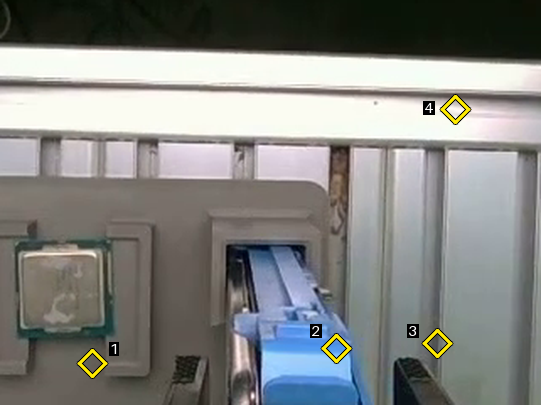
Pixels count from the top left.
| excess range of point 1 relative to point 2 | 14.6 cm. |
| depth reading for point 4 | 28.0 cm. |
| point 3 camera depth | 29.0 cm. |
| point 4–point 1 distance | 18.2 cm. |
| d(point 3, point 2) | 17.8 cm. |
